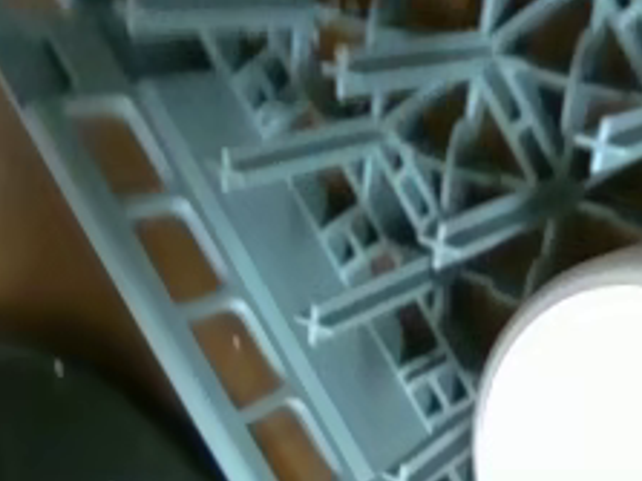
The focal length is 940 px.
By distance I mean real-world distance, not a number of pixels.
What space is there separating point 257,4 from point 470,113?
0.08 meters

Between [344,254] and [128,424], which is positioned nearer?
[344,254]

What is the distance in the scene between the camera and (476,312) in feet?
1.10

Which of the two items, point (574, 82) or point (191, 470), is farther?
point (191, 470)

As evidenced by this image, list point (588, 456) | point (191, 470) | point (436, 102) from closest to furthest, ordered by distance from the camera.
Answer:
point (588, 456)
point (436, 102)
point (191, 470)

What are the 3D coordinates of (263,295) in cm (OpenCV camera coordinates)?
(-1.9, 2.0, 33.9)

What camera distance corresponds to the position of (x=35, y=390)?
0.54 m

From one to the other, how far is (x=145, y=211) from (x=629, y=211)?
0.16 meters

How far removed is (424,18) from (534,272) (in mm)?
95

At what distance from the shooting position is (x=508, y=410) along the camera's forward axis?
24.4 cm

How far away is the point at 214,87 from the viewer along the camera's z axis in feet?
1.22

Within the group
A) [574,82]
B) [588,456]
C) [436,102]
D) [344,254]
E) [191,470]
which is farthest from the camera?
[191,470]

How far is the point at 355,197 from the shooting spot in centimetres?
35.9

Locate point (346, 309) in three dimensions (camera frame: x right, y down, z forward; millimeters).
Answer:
(10, 23, 317)

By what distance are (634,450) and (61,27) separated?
23.6 centimetres

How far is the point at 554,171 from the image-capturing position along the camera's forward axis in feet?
1.00

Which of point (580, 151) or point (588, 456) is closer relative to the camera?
point (588, 456)

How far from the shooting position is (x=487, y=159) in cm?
32.0

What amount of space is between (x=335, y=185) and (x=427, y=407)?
3.64 inches

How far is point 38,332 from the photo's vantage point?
535mm

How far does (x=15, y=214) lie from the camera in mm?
521

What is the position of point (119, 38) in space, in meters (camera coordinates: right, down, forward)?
(-0.068, -0.070, 0.355)

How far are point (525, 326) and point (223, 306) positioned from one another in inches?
4.79
